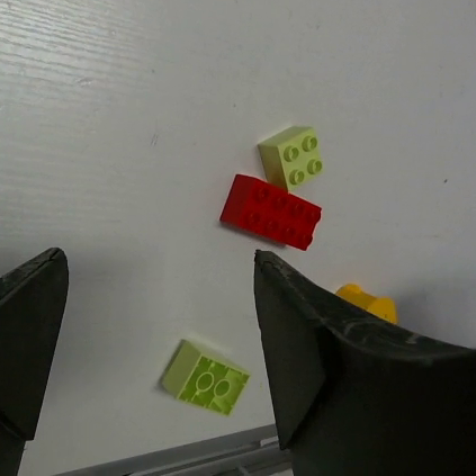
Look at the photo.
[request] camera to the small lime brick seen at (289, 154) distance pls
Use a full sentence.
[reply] From the viewpoint of this photo, the small lime brick seen at (289, 154) is 26.9 cm away.
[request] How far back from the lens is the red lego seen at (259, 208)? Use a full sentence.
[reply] The distance from the camera to the red lego seen at (259, 208) comes out to 27.0 cm.
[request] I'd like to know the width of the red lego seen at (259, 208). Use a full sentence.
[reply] To grasp the red lego seen at (259, 208), the gripper must open about 3.1 cm.
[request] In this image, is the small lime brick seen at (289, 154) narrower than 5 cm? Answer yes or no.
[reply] yes
